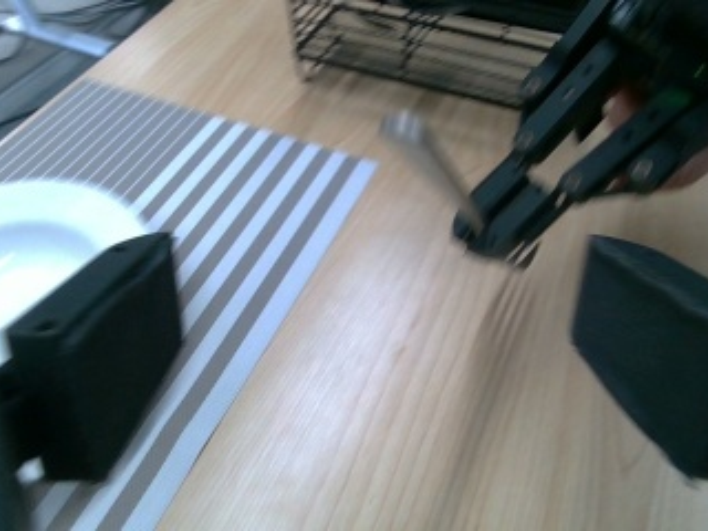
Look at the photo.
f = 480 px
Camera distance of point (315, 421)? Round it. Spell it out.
twenty-five centimetres
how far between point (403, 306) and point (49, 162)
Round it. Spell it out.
thirty centimetres
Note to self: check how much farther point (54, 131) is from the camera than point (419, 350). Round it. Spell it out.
twelve centimetres
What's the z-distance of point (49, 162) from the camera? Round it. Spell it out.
thirty-seven centimetres
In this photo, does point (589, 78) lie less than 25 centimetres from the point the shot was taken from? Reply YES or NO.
YES
